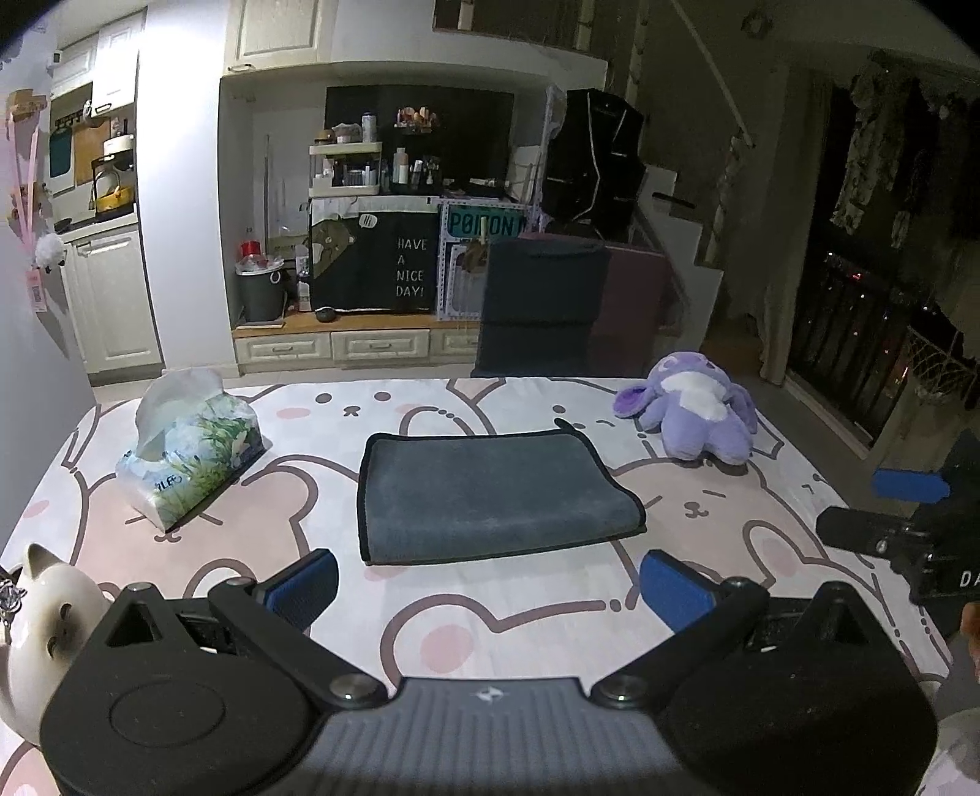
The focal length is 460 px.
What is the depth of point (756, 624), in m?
0.08
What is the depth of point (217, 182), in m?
1.46
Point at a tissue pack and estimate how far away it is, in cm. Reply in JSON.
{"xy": [199, 435], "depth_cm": 42.1}
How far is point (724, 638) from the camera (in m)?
0.07
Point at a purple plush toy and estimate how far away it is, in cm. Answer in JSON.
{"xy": [702, 413], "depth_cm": 58.5}
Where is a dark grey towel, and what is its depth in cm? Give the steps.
Pixel: (433, 498)
Opposite edges: (357, 501), (619, 485)
Span in the image = √((619 - 357)² + (501 - 485)²) = 262 px
Physical span ≈ 29.3 cm
Depth = focal length · physical span / span in the image = 460 · 29.3 / 262 = 51.4 cm
